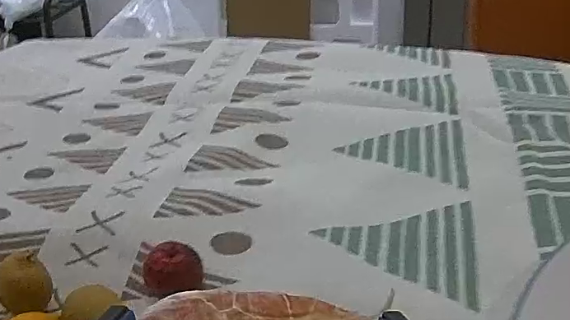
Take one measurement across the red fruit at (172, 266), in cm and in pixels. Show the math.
Physical span ≈ 2.5 cm
Opposite edges: (142, 273), (201, 261)
Span in the image = √((201 - 142)² + (273 - 261)²) = 60 px
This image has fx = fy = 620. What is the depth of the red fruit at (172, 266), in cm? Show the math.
Distance = focal length × physical span / span in the image = 620 × 2.5 / 60 = 25.8 cm
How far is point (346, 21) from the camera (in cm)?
166.9
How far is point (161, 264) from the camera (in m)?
0.24
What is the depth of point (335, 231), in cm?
27.5
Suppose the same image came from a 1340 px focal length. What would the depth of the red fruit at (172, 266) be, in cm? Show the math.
Distance = focal length × physical span / span in the image = 1340 × 2.5 / 60 = 55.8 cm
